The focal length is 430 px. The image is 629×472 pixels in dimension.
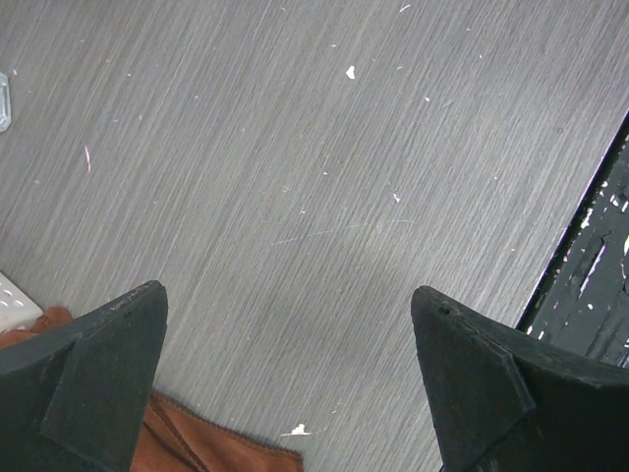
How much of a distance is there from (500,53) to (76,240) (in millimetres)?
377

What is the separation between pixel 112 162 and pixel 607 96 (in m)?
0.389

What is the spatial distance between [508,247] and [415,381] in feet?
0.382

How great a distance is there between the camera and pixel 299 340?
324 millimetres

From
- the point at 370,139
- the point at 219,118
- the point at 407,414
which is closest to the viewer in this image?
the point at 407,414

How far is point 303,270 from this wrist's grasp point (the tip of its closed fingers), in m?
0.180

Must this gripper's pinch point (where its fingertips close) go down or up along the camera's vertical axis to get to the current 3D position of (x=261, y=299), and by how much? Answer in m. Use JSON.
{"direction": "down", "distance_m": 0.031}

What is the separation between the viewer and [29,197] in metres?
0.374

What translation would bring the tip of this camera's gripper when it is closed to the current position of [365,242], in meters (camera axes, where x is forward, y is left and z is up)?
(0.174, -0.047, 0.014)

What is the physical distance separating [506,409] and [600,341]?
0.869ft

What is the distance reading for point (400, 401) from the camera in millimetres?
309

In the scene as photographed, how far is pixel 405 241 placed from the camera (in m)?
0.319

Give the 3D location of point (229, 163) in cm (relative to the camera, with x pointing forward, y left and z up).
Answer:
(34.6, 7.0, 5.9)

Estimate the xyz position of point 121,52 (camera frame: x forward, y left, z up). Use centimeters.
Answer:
(37.2, 17.4, 16.5)

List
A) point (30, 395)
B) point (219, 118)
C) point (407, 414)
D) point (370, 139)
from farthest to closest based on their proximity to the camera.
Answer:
point (219, 118), point (370, 139), point (407, 414), point (30, 395)

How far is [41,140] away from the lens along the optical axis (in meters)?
0.378

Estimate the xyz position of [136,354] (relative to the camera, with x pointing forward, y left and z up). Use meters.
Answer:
(0.118, 0.051, -0.034)

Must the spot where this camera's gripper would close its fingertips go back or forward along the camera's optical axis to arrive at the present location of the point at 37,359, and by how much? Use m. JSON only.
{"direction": "back", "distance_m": 0.072}

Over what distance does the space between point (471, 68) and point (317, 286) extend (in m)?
0.200

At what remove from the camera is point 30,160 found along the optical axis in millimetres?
378

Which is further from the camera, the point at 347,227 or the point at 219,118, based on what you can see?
the point at 219,118

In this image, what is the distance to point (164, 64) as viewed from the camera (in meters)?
0.364

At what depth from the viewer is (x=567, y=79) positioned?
31.1 cm

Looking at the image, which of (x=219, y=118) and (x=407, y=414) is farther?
(x=219, y=118)

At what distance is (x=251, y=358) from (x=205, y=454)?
77 mm

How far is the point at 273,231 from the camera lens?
335 mm

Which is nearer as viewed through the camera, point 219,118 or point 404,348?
point 404,348
